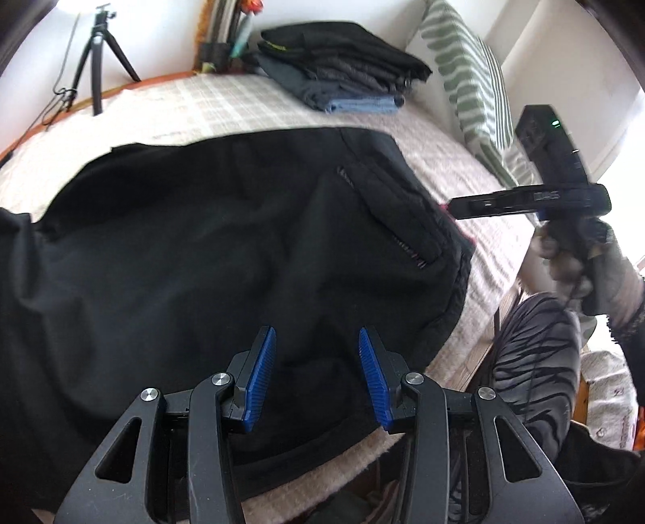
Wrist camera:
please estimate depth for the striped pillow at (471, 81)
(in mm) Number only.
423
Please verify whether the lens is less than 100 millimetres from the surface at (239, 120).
no
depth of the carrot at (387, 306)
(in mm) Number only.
not in view
